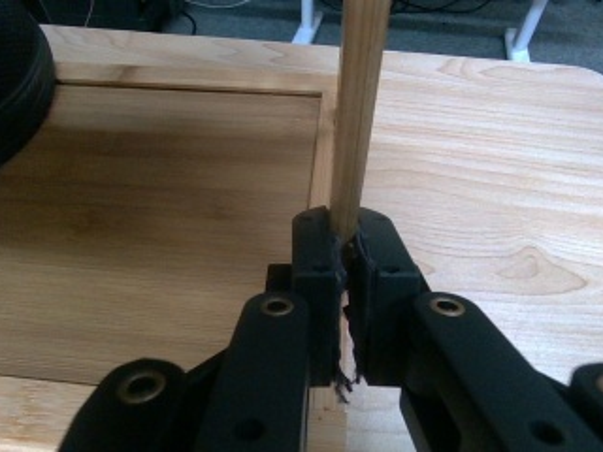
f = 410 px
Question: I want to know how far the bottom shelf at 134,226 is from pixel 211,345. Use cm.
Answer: 7.4

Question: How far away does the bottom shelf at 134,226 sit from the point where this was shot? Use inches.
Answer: 7.7

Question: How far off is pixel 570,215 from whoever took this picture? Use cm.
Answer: 20.7

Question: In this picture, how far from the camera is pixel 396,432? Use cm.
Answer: 14.5

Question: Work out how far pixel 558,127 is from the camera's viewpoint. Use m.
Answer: 0.252

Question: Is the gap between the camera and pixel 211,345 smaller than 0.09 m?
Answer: no

